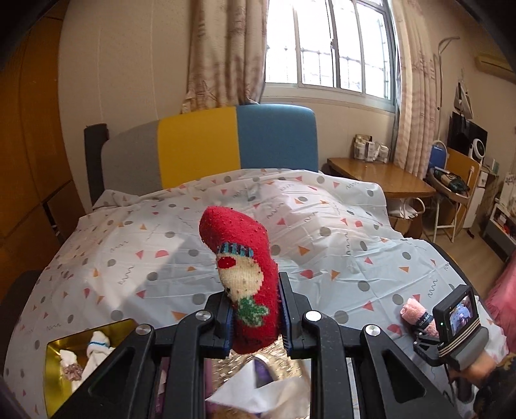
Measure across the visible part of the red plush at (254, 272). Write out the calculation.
Real size ≈ 2.8 cm
Opposite edges: (221, 282), (277, 266)
Apparent size = √((277 - 221)² + (282 - 266)²) = 58 px
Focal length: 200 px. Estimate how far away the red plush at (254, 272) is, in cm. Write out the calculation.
Depth = focal length × real size / apparent size = 200 × 2.8 / 58 = 9.7 cm
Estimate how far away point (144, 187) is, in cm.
83.3
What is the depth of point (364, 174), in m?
0.912
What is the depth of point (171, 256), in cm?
48.8
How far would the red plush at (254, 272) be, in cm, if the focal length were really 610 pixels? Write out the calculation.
Depth = focal length × real size / apparent size = 610 × 2.8 / 58 = 29.4 cm
